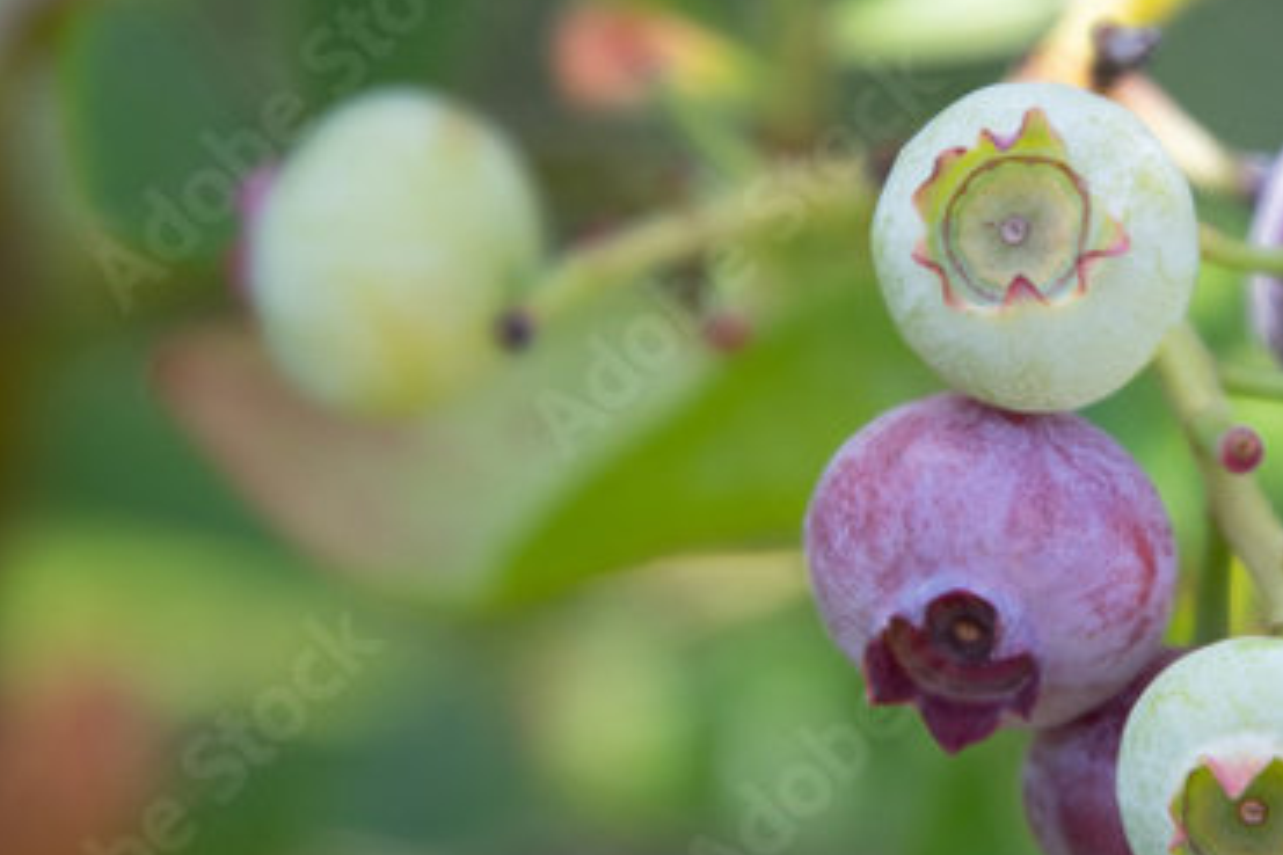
The distance from the camera to the purple blueberry at [989, 564] is fifteen centimetres.
